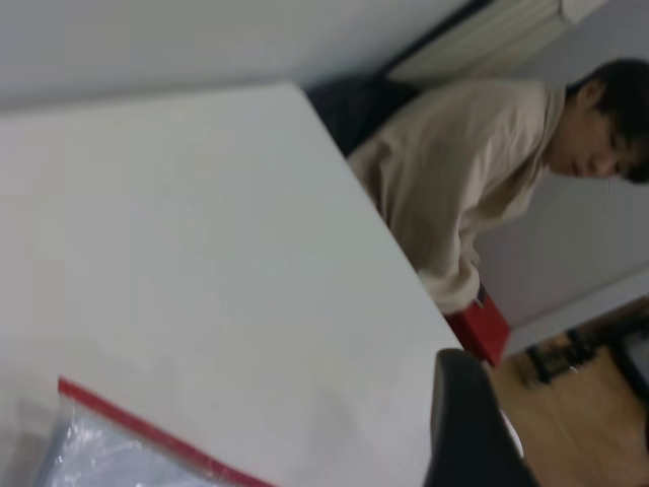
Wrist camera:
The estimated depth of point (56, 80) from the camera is 49.2 cm.
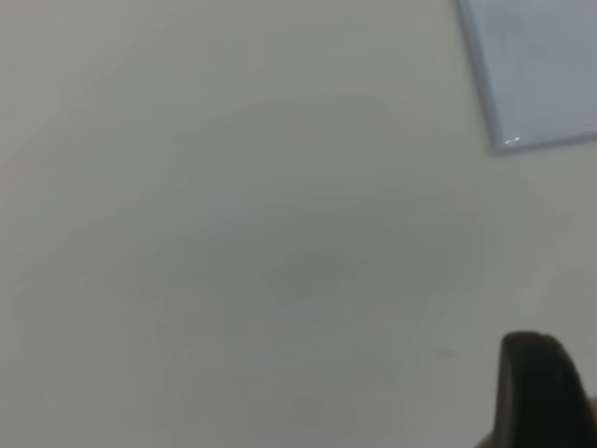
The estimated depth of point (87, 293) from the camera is 51.0 cm.
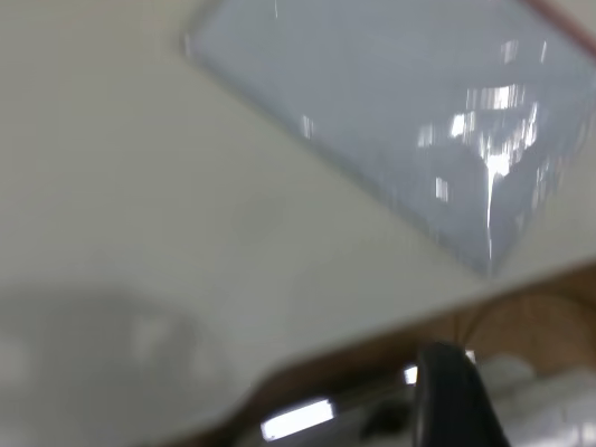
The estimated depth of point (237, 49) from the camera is 52.6 cm.
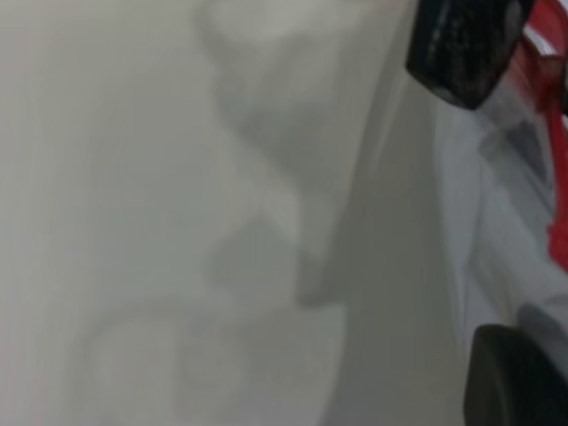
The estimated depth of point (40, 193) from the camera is 23.6 cm.
